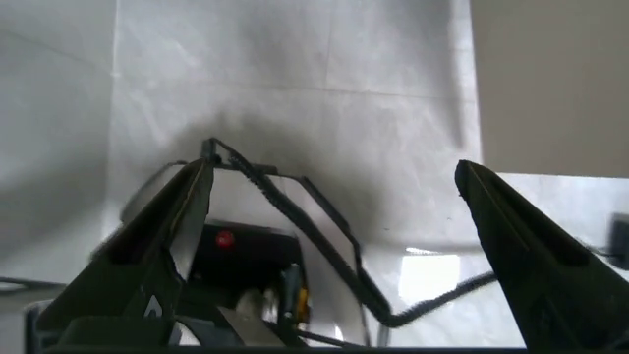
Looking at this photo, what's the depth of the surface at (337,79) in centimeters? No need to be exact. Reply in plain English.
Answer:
The distance from the camera to the surface at (337,79) is 72 cm.
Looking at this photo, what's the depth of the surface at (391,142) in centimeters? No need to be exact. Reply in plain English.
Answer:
The distance from the camera to the surface at (391,142) is 70 cm.
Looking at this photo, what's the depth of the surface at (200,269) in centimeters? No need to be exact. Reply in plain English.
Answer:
The distance from the camera to the surface at (200,269) is 54 cm.
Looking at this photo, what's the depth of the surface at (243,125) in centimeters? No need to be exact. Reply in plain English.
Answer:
The distance from the camera to the surface at (243,125) is 77 cm.
